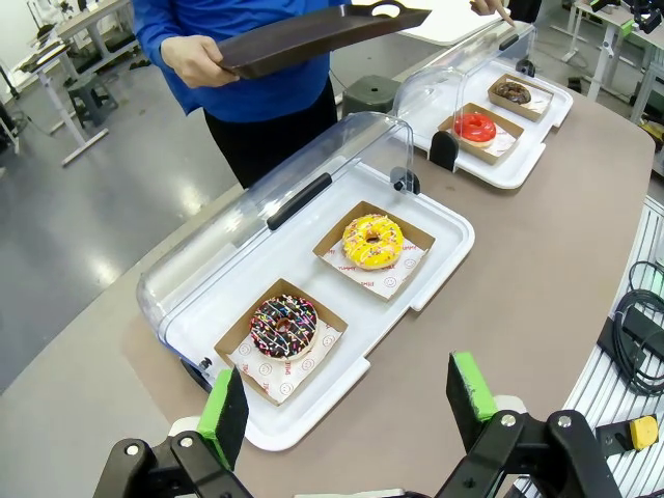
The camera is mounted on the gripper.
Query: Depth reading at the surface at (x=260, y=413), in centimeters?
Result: 46.1
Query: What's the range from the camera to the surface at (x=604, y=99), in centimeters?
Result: 220.9
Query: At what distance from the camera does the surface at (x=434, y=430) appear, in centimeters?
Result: 43.5
